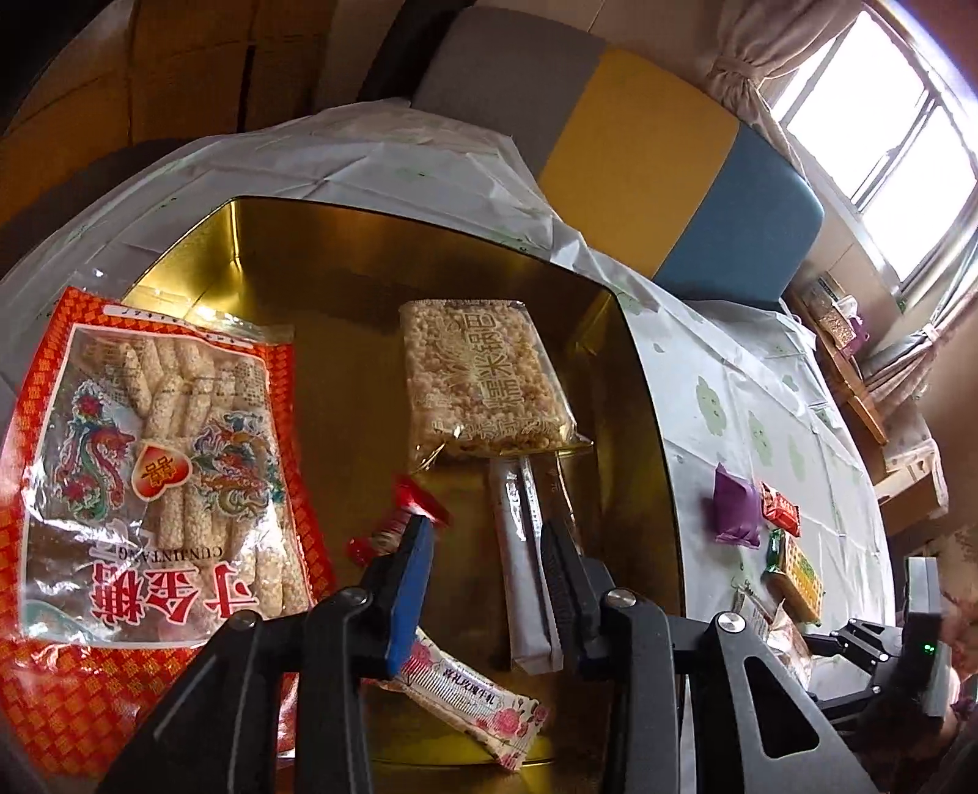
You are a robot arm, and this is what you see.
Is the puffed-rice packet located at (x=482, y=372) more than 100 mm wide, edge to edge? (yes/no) no
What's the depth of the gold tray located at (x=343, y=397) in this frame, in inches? About 7.3 in.
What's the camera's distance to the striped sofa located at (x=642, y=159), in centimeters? Roughly 65.7 cm.
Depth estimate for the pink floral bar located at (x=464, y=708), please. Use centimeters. That's 10.9 cm.
